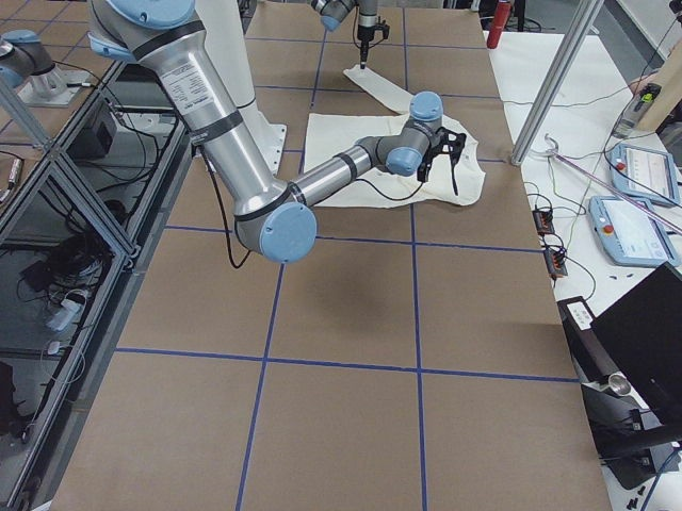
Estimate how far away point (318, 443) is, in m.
0.911
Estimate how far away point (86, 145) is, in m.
2.427
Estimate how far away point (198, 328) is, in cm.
107.3
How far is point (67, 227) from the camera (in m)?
2.192
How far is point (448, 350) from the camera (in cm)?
103.7
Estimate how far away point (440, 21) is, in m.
2.072
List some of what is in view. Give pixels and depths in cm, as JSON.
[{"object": "aluminium frame post", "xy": [584, 20], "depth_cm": 101.7}, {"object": "metal stick with hook", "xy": [554, 152], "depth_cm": 162.9}, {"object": "small black relay board", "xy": [544, 219], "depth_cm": 138.2}, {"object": "red bottle", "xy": [501, 17], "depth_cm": 197.9}, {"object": "black laptop", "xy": [626, 356], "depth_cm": 93.4}, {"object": "black power adapter box", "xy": [578, 315], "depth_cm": 113.9}]
